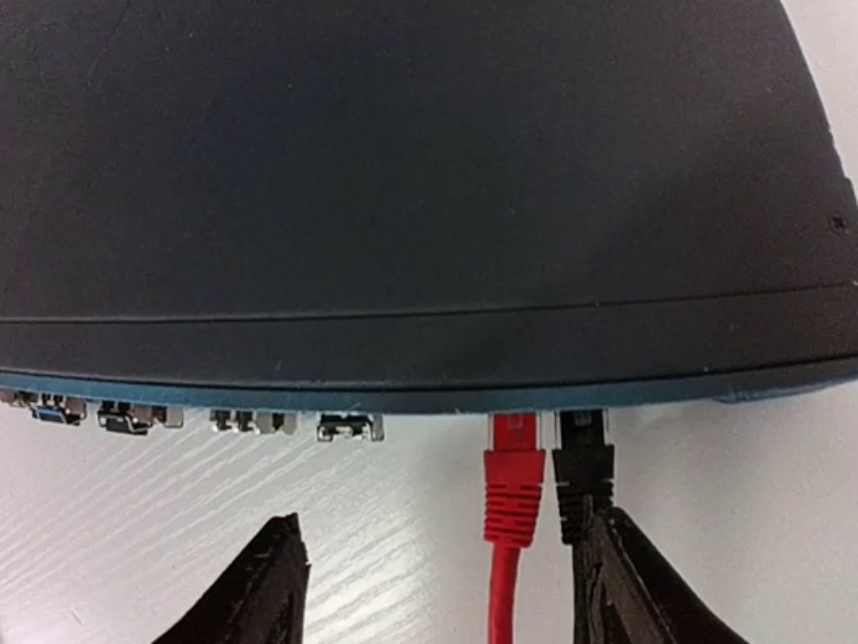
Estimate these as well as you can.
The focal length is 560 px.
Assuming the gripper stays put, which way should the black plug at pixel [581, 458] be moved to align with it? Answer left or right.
left
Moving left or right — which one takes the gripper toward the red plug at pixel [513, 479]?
right
